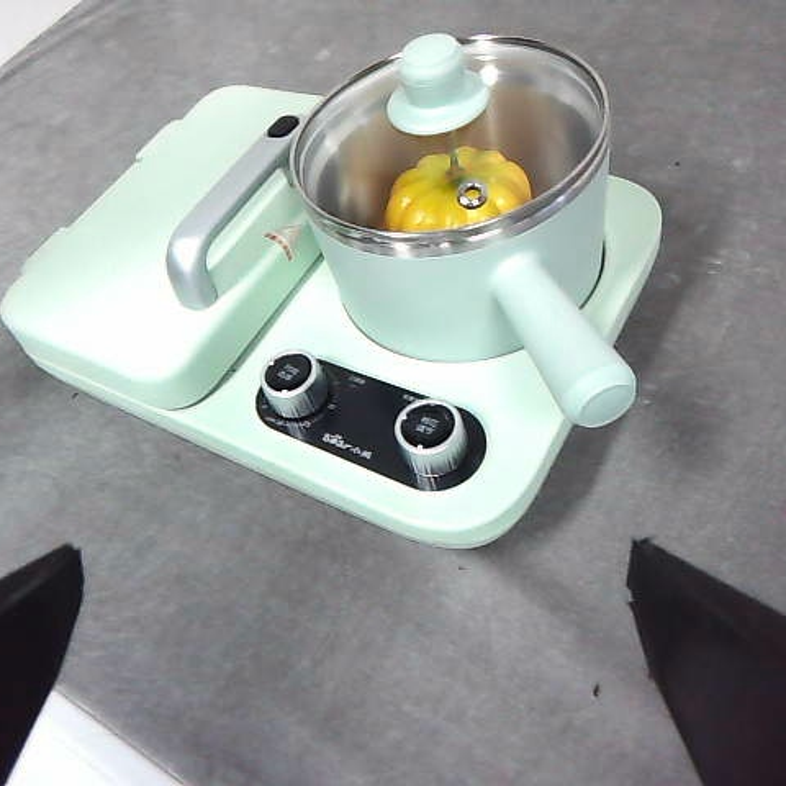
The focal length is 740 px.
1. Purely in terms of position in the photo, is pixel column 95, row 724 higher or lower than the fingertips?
In the photo, pixel column 95, row 724 appears lower than the fingertips.
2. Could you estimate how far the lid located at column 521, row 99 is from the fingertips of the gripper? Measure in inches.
Distance is 13in.
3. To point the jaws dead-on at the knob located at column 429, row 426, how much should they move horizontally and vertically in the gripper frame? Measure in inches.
It's 1in to the right and 3in down in the gripper's frame.
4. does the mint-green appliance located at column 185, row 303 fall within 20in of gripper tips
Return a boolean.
True
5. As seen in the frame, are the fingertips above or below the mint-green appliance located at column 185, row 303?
The fingertips appear below the mint-green appliance located at column 185, row 303 in the frame.
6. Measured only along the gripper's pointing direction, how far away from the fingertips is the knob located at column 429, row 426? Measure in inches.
9in along the approach axis.
